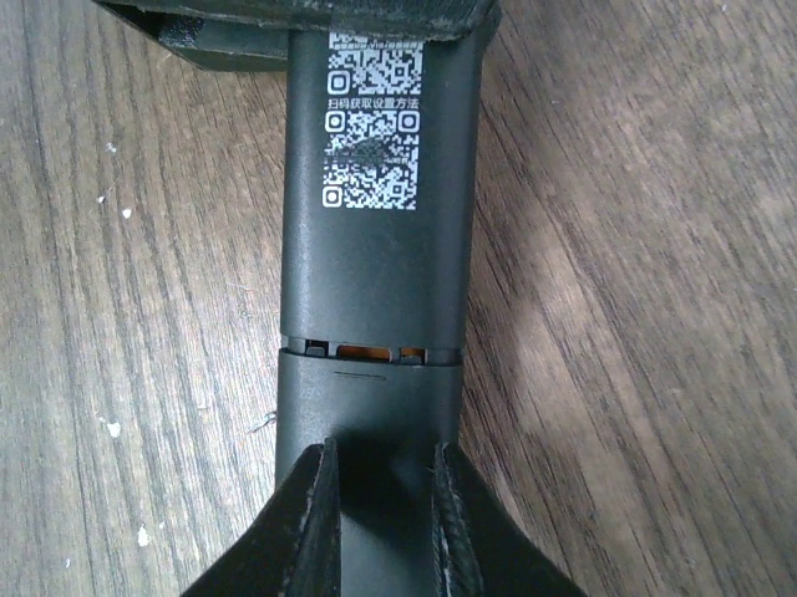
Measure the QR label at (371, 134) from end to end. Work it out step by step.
Actual span: about 3.2 cm
Opposite edges: (369, 208), (375, 39)
Apparent span = sqrt((375 - 369)^2 + (208 - 39)^2) = 169 px
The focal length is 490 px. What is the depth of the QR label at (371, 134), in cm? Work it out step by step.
Distance from the camera = focal length * actual span / apparent span = 490 * 3.2 / 169 = 9.3 cm
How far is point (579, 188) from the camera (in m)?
0.112
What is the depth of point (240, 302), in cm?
13.9
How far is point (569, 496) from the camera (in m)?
0.103
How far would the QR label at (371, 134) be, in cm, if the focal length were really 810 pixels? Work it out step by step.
Distance from the camera = focal length * actual span / apparent span = 810 * 3.2 / 169 = 15.3 cm
